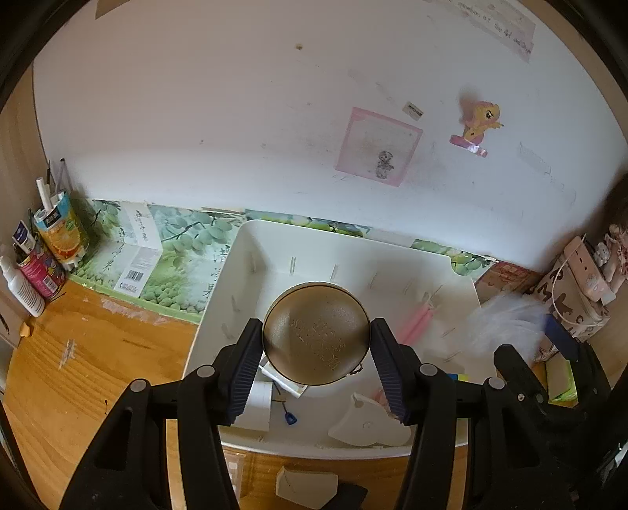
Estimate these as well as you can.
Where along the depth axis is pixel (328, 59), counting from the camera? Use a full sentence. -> Seen from the camera, pixel (328, 59) lies at a depth of 146 mm.
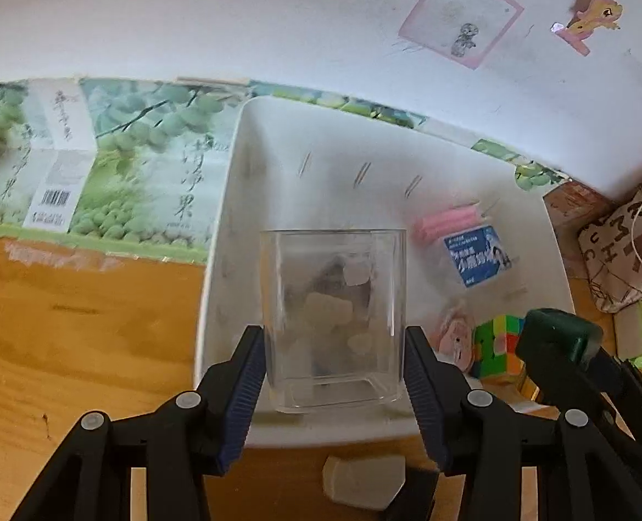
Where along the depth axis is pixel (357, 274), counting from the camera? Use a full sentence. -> Seen from the camera, pixel (357, 274) lies at a depth of 110 mm.
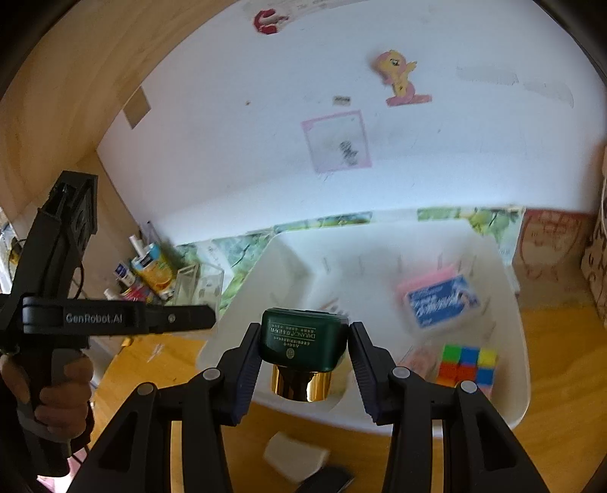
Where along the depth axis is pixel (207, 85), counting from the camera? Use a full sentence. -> Seen from the camera, pixel (207, 85) lies at a depth of 216 mm.
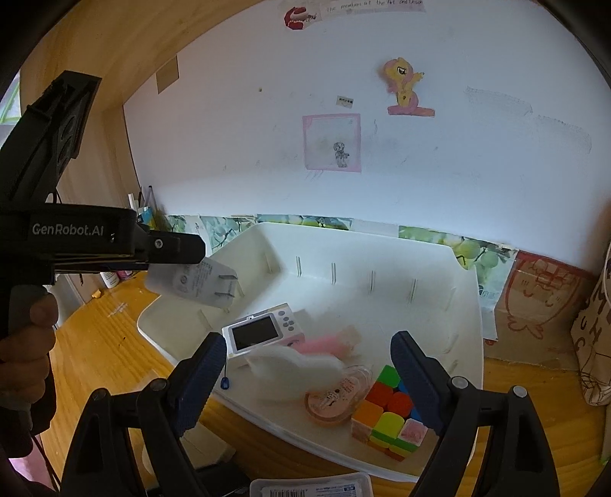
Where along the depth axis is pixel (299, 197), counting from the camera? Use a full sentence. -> Seen from the camera, pixel (299, 197) lies at a depth of 300 mm.
